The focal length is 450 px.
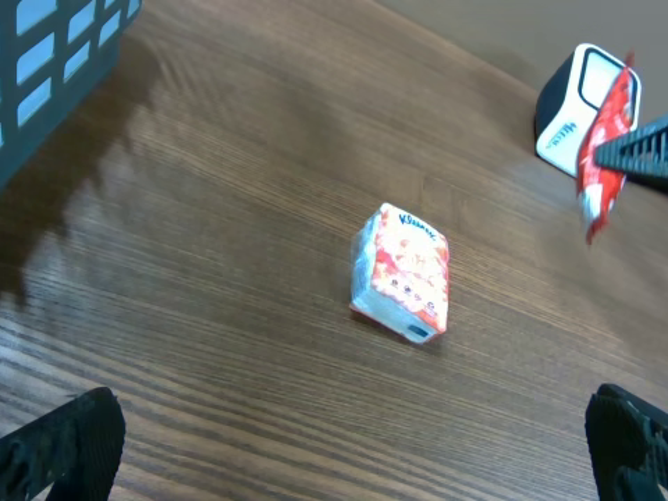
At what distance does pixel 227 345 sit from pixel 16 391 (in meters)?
0.09

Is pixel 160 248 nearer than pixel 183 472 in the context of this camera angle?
No

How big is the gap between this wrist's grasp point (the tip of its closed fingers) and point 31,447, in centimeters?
5.6

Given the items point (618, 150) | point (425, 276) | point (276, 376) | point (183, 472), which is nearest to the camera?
point (183, 472)

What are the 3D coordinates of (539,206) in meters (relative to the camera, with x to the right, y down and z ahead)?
(0.191, -0.041, 0.410)

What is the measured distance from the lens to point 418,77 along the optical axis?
46.5 centimetres

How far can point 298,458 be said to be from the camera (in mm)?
207

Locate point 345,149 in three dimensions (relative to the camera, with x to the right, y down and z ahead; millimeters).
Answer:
(9, -78, 350)

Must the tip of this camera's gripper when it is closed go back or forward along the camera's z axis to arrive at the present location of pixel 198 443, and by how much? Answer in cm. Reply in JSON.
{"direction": "forward", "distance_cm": 10.1}

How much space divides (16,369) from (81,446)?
0.13m

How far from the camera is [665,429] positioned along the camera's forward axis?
71mm

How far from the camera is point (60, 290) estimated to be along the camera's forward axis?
21.1cm

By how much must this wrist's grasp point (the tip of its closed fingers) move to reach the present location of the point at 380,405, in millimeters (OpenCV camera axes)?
(21, 48, 142)

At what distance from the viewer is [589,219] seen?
0.925 feet

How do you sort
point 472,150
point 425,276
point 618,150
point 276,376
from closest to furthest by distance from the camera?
point 276,376, point 425,276, point 618,150, point 472,150

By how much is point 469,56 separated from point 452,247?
332 mm

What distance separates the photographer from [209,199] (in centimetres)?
27.3

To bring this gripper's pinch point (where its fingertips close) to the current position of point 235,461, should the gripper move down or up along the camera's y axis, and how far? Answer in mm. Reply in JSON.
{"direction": "down", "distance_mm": 57}

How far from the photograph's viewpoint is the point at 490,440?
0.818 ft

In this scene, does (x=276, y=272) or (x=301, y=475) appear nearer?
(x=301, y=475)

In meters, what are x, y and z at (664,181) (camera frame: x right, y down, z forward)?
(0.199, -0.042, 0.260)

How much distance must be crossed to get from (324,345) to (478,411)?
3.88 inches

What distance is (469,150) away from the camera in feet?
1.38

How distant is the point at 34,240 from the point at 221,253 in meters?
0.09

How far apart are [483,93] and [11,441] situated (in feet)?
1.72

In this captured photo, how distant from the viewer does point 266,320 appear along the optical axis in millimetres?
240

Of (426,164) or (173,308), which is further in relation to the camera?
(426,164)
